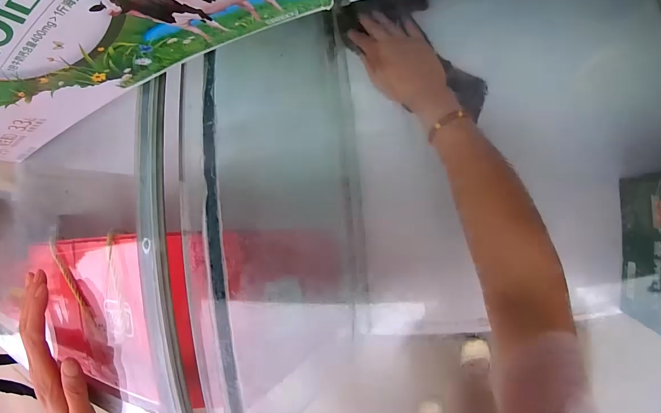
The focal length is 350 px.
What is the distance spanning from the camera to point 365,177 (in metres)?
0.432

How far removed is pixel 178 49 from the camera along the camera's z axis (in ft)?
0.474

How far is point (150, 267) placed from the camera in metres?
0.167

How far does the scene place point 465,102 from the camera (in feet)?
1.273

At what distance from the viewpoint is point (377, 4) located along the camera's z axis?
0.427 m

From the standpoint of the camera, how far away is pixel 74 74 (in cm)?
13.6

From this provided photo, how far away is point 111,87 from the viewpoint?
0.166 m

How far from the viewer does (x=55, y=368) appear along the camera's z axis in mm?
176
